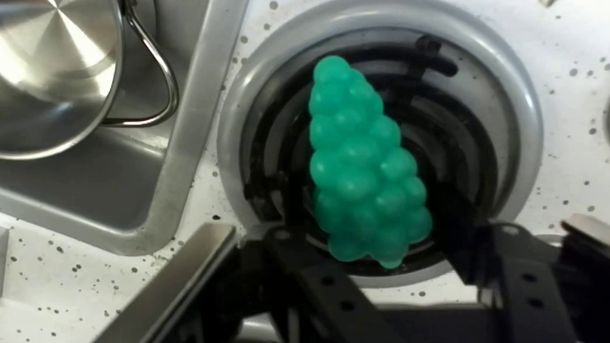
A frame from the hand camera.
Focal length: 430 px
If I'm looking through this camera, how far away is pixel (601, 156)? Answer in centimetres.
17.8
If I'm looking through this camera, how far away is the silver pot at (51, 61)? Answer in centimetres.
21.1
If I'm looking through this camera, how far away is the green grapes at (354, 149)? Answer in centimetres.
14.2
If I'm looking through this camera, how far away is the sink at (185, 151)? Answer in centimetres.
19.4
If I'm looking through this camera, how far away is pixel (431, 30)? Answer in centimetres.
15.7
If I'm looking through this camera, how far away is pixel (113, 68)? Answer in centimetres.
19.9
